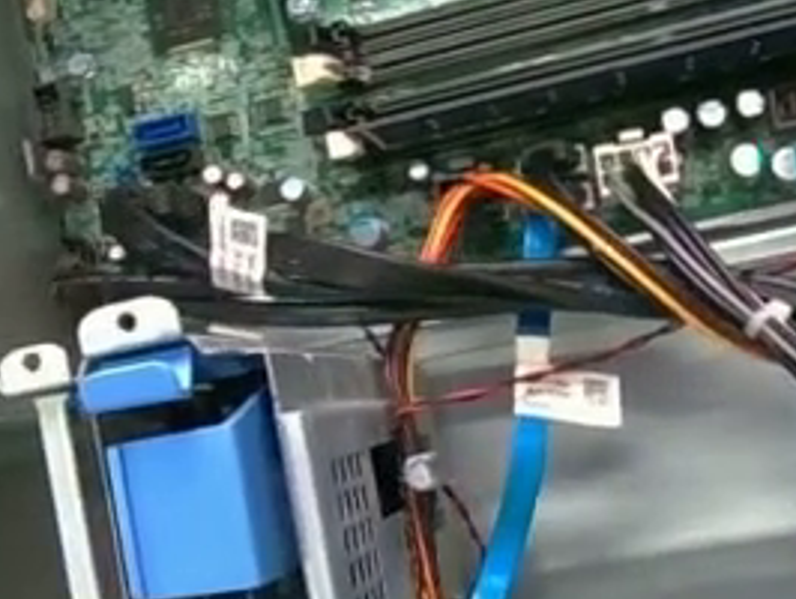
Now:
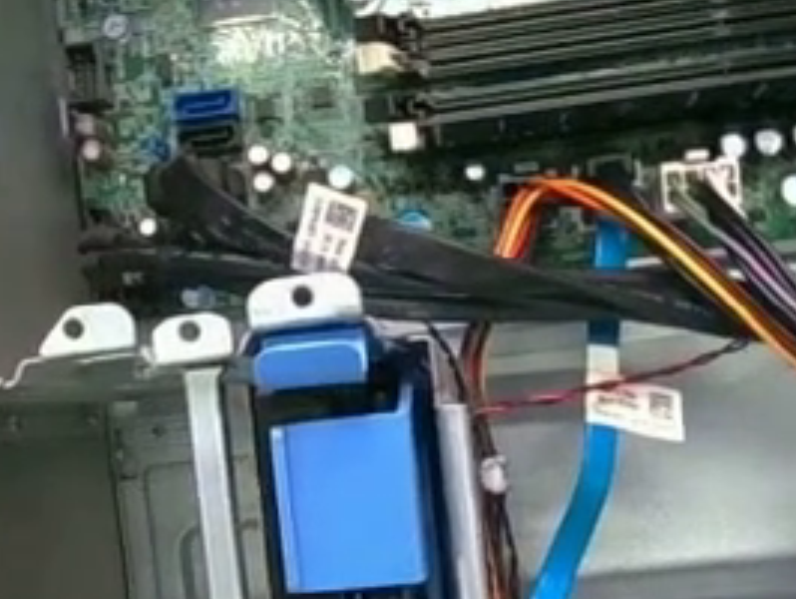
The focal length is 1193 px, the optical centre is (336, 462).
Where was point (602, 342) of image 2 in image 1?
[532, 333]
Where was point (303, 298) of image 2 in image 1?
[128, 323]
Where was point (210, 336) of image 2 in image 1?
[50, 365]
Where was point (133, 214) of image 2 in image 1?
[106, 241]
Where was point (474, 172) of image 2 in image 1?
[418, 172]
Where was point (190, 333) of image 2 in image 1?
[32, 364]
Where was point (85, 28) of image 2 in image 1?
[53, 68]
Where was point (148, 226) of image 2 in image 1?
[116, 252]
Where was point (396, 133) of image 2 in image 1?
[332, 141]
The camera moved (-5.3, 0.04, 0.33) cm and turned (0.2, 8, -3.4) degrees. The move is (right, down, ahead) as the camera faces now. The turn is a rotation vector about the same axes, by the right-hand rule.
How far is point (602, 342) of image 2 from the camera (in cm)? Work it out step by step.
In image 1: (532, 333)
Lens distortion: small
Corrected for the turn = (532, 333) rotated by (-0.2, -8, 3.4) degrees = (371, 346)
Shift in x = 371 - 602 = -231 px
Pixels from centre = 371 - 336 = 35 px
Depth = (focal length * move right - pixels from centre * move ahead) / shift = (1193 * (-5.3) - 35 * 0.33) / (-231) = (-6322.9 - 11.55) / (-231) = -6334.45 / (-231) = 27.4 cm
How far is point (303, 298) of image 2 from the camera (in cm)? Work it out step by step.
In image 1: (128, 323)
Lens distortion: small
Corrected for the turn = (128, 323) rotated by (-0.2, -8, 3.4) degrees = (-40, 305)
Shift in x = -40 - 303 = -343 px
Pixels from centre = -40 - 336 = -376 px
Depth = (focal length * move right - pixels from centre * move ahead) / shift = (1193 * (-5.3) - (-376) * 0.33) / (-343) = (-6322.9 - (-124.08)) / (-343) = -6198.82 / (-343) = 18.1 cm
